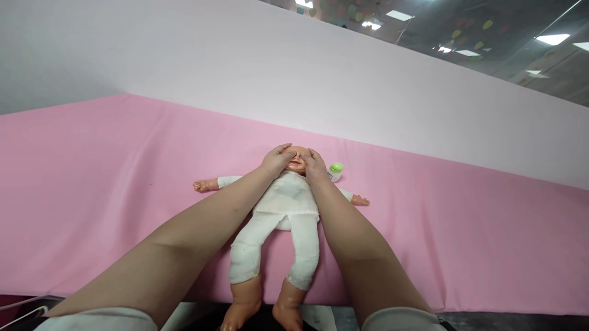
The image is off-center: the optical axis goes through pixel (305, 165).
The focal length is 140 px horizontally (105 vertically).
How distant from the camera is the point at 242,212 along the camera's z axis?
30.4 centimetres

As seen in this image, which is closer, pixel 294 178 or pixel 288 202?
pixel 288 202

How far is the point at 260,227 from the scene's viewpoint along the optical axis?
0.276 meters

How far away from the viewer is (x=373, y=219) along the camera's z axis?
0.425 metres

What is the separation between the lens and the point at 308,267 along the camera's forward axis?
241 millimetres

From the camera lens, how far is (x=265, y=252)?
11.58 inches

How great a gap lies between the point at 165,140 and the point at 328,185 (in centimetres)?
59.0

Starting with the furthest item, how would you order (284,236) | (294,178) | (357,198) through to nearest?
(357,198) → (294,178) → (284,236)

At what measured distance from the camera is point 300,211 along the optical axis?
1.036 feet

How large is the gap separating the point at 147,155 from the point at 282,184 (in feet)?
1.432

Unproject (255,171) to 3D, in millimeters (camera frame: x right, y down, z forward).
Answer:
(-121, 18, 346)

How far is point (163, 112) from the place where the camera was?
62.2 cm

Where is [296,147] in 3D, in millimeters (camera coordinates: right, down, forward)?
(-29, -78, 453)

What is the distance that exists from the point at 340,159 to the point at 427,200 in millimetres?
397

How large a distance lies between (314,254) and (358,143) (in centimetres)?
75.2

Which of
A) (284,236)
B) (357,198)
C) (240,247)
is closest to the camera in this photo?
(240,247)

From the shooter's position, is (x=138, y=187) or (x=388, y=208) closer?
(x=138, y=187)

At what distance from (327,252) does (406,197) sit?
0.413 meters

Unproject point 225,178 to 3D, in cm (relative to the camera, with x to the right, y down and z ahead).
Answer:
(-21.0, 4.4, 37.7)

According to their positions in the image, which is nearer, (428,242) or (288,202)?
(288,202)

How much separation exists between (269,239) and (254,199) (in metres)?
0.120

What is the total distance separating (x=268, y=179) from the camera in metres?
0.371

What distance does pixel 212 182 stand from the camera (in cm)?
37.5
